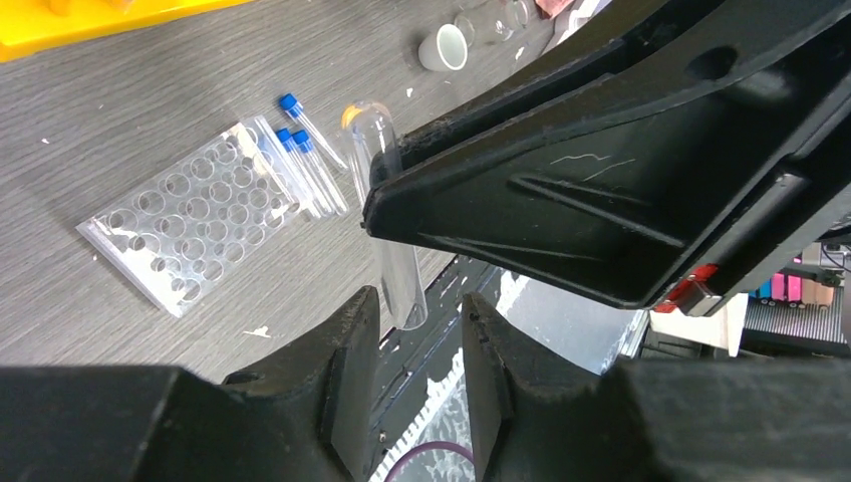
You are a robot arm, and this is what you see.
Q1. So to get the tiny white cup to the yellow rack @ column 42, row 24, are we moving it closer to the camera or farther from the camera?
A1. closer

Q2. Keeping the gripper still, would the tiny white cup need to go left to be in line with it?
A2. yes

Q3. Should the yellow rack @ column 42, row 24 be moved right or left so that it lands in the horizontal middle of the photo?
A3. right

